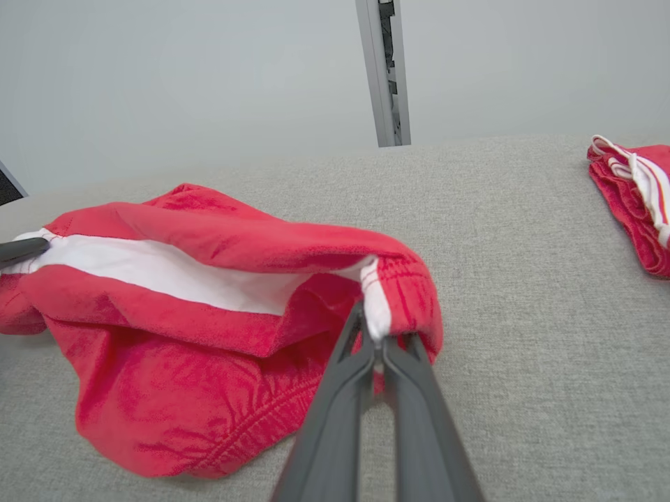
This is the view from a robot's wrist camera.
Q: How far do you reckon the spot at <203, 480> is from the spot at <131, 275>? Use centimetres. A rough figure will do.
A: They're about 11 cm apart.
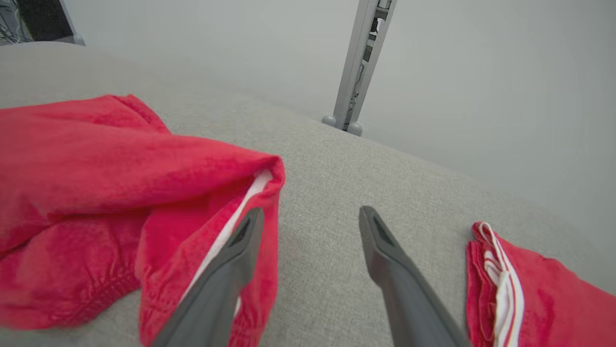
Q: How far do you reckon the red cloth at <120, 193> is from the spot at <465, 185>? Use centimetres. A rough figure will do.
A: They're about 36 cm apart.
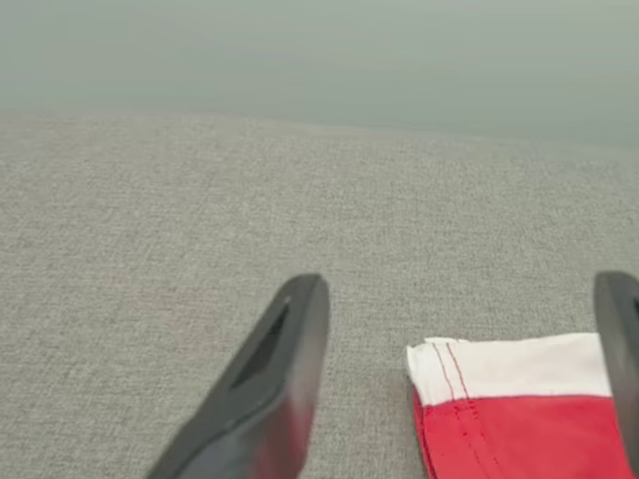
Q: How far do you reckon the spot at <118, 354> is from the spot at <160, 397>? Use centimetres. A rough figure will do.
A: They're about 3 cm apart.
